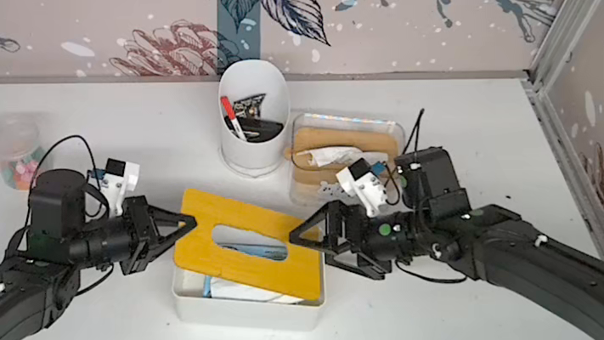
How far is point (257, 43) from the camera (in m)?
1.233
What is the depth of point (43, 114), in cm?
117.9
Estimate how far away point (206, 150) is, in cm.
112.2
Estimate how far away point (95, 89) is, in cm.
123.6
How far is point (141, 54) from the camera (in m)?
1.246
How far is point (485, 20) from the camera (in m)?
1.209
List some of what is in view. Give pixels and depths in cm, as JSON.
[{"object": "white pen holder cup", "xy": [253, 94], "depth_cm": 105.1}]
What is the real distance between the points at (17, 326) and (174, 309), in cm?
32.7
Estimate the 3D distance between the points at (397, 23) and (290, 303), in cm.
62.8
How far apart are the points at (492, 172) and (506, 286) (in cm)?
51.4
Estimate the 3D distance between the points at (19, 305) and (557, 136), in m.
1.057
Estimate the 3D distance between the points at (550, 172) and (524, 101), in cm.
17.5
